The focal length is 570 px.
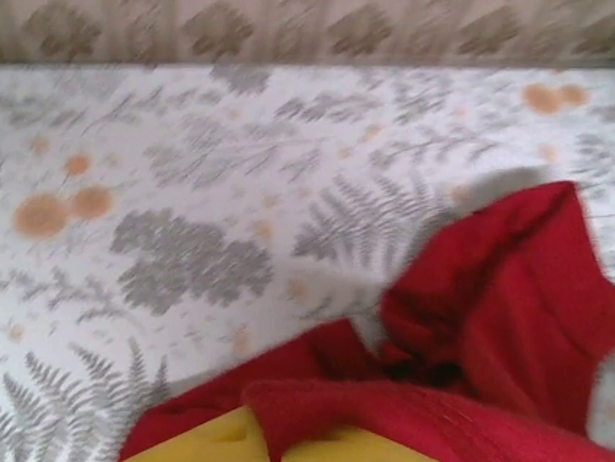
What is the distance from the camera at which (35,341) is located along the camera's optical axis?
1.293ft

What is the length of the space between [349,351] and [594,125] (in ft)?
1.221

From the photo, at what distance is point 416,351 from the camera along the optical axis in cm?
43.2

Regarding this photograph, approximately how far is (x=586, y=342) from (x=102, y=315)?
1.221ft

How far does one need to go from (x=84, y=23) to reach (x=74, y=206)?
0.567ft

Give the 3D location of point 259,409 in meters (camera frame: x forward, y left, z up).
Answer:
(0.087, 0.007, -0.027)

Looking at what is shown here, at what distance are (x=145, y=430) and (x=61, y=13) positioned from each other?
0.356 metres

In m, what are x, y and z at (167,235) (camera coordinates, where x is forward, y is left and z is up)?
(0.451, 0.114, -0.004)

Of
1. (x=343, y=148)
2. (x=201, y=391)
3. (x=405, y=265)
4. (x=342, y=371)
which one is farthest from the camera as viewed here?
(x=343, y=148)

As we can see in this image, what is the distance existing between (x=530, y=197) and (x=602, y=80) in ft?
0.749

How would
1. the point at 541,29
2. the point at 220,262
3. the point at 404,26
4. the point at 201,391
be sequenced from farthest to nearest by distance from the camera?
the point at 541,29, the point at 404,26, the point at 220,262, the point at 201,391

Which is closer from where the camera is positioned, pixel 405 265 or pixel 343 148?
pixel 405 265

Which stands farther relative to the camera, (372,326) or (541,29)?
(541,29)

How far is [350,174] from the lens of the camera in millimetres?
513

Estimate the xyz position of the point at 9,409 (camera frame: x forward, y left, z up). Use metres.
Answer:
(0.371, 0.205, -0.122)

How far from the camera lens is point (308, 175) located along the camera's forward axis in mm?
503

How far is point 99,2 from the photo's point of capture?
18.58 inches

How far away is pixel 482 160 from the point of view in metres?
0.549

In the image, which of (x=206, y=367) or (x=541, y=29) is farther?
(x=541, y=29)

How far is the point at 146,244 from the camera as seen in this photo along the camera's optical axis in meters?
0.444

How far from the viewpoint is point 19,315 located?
399 mm

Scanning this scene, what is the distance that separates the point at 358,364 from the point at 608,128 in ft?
1.262

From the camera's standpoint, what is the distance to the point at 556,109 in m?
0.599
